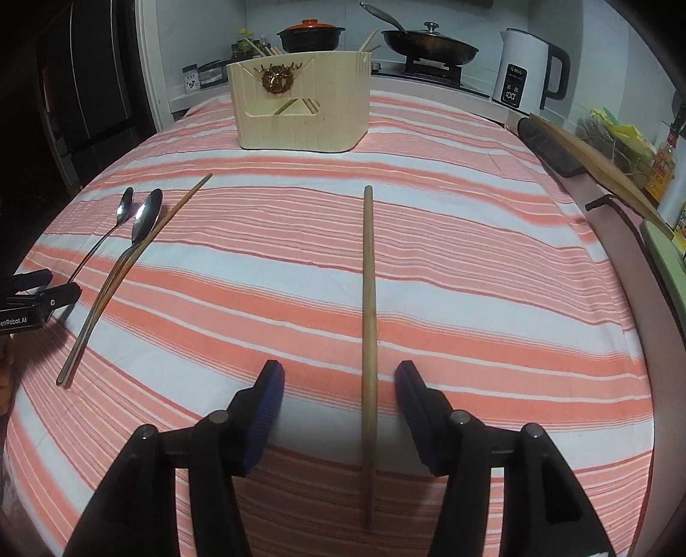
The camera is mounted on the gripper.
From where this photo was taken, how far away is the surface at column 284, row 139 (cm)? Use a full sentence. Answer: The surface at column 284, row 139 is at a depth of 27.0 centimeters.
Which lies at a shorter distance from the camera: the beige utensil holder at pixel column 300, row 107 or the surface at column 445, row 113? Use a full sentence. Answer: Depth-wise, of the beige utensil holder at pixel column 300, row 107 and the surface at column 445, row 113, the nearer is the beige utensil holder at pixel column 300, row 107.
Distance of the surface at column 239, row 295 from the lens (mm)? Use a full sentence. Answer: The camera is separated from the surface at column 239, row 295 by 150 millimeters.
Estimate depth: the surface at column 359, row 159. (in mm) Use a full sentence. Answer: The surface at column 359, row 159 sits 259 millimeters from the camera.
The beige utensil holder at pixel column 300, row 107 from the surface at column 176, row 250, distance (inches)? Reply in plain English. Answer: Straight-line distance, the beige utensil holder at pixel column 300, row 107 to the surface at column 176, row 250: 7.9 inches.
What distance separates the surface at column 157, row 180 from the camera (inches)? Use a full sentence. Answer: The depth of the surface at column 157, row 180 is 10.3 inches.
